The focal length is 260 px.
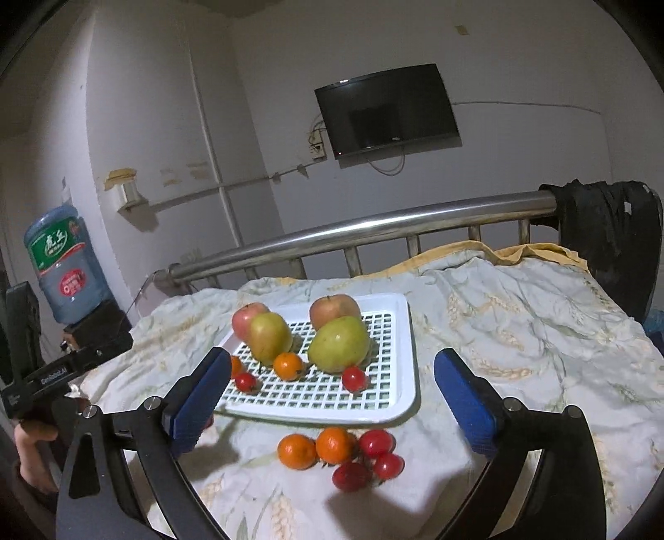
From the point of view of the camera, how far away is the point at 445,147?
1274mm

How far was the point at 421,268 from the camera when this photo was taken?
0.524m

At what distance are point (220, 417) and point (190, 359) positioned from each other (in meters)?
0.198

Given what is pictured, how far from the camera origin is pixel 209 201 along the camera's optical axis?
1.071 metres

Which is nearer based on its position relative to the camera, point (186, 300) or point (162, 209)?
point (186, 300)

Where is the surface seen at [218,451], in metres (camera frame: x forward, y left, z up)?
(0.232, 0.133, -0.209)

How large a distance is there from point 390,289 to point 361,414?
303mm

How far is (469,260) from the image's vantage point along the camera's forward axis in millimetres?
477

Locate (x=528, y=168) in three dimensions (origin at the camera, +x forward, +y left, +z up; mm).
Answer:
(1150, -1270, 699)

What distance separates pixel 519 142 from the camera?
3.617 ft

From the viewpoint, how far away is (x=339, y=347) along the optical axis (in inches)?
11.62

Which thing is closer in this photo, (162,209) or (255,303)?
(255,303)

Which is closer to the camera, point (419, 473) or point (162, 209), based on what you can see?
point (419, 473)

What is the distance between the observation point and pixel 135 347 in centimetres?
44.2

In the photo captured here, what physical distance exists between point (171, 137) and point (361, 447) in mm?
1224

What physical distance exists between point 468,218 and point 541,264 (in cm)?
18.8

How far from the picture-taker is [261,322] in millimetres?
357

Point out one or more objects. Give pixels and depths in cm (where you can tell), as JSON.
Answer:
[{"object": "black bag", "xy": [605, 232]}, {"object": "white slotted tray", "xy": [404, 374], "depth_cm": 25.9}, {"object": "water bottle", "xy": [62, 273]}]
